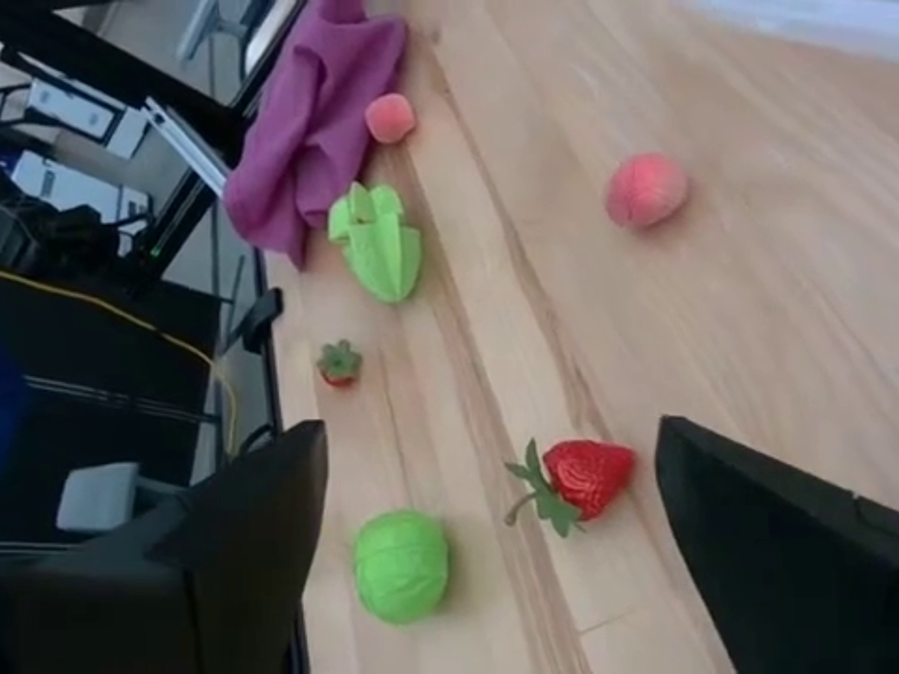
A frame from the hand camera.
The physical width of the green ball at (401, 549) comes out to 4 cm.
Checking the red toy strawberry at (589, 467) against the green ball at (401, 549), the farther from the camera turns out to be the green ball.
